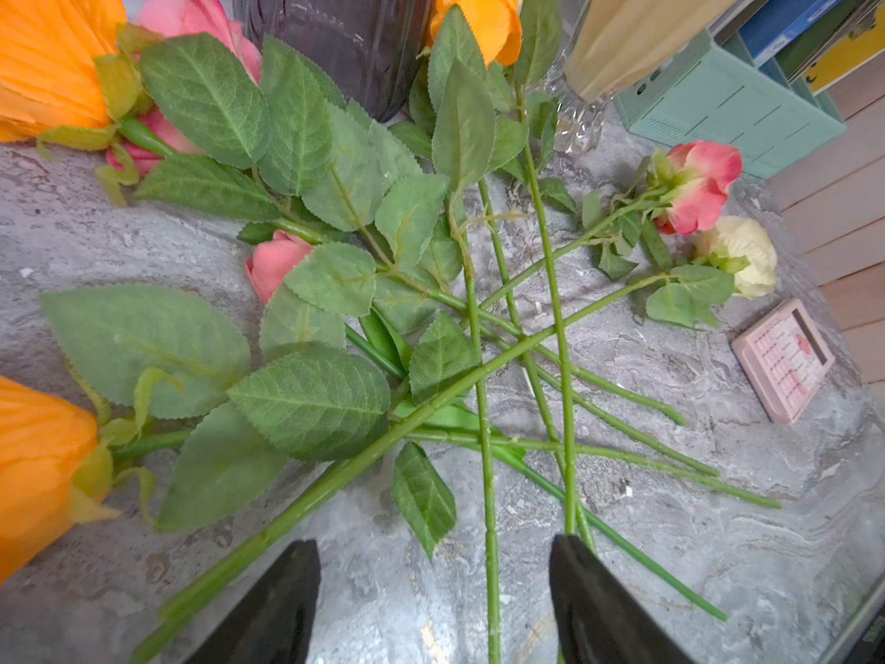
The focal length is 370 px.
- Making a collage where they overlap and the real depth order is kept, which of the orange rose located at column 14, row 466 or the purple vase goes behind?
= the purple vase
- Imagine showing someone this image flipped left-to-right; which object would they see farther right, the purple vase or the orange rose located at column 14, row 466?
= the orange rose
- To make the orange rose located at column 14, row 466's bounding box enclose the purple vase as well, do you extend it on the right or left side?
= right
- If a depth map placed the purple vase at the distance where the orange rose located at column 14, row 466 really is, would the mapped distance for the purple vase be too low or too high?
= too low
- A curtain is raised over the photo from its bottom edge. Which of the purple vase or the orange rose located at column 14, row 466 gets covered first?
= the orange rose
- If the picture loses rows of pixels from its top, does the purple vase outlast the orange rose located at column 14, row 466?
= no
